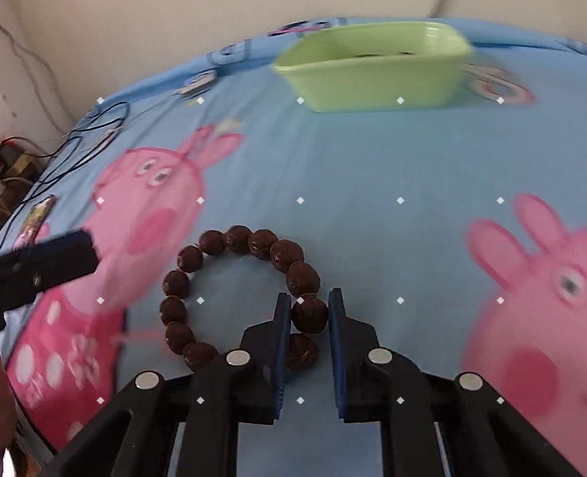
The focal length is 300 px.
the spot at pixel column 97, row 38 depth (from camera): 431 mm.
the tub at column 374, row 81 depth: 207 mm.
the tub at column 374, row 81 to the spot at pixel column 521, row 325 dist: 202 mm.
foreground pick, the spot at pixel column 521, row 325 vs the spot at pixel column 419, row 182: The spot at pixel column 521, row 325.
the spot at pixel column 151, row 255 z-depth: 201 mm.
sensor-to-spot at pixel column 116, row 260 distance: 210 mm.
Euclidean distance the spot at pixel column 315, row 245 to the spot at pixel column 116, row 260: 163 mm.
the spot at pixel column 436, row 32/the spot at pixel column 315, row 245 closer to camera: The spot at pixel column 315, row 245.
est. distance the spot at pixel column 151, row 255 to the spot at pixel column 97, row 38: 607 mm.
